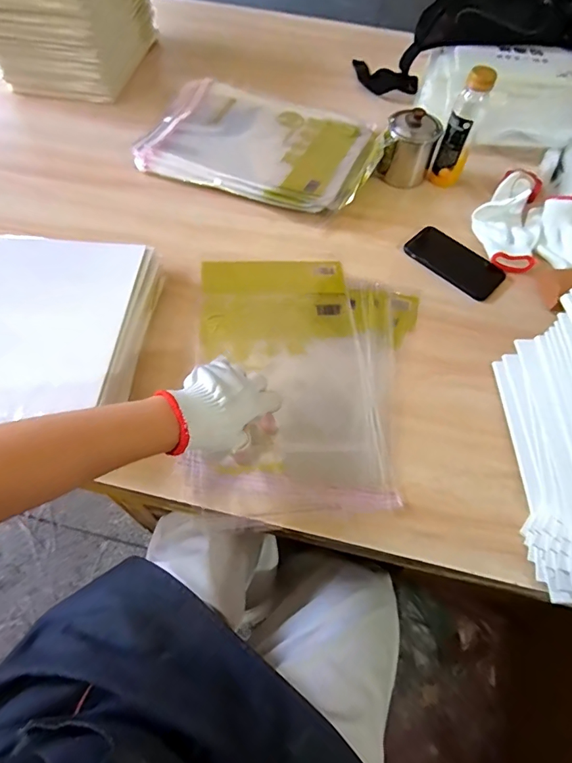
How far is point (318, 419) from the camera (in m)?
0.584
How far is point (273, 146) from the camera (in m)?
0.775
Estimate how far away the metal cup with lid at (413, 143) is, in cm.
77.3
